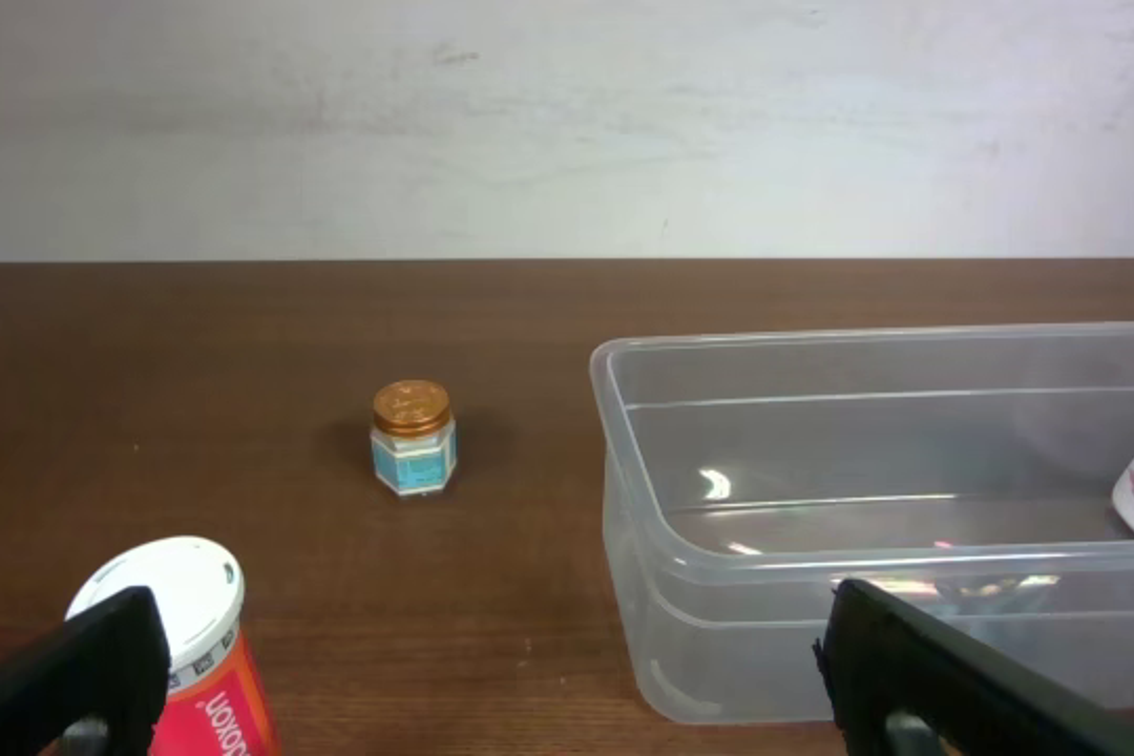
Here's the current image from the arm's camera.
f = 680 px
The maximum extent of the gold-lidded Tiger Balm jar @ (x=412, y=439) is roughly 2.3 inches.
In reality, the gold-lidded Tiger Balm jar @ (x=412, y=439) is 1.6 inches wide.
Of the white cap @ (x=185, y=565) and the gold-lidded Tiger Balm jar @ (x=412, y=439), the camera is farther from the gold-lidded Tiger Balm jar.
